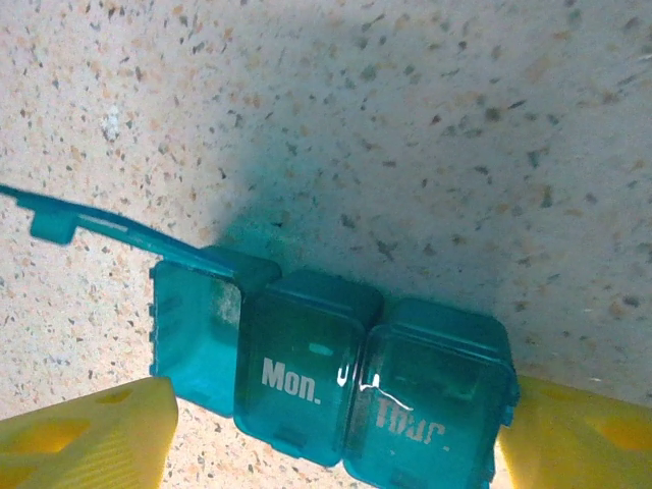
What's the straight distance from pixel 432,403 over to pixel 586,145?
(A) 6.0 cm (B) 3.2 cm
A
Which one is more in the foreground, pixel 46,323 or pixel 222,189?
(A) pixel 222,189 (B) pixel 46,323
A
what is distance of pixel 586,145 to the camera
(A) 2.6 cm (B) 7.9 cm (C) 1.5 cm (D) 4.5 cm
B
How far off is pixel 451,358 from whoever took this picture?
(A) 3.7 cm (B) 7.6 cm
B
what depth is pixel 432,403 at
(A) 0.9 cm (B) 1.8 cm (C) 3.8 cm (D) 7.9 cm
D
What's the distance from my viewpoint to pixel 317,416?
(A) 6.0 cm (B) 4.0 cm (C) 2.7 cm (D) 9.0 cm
D
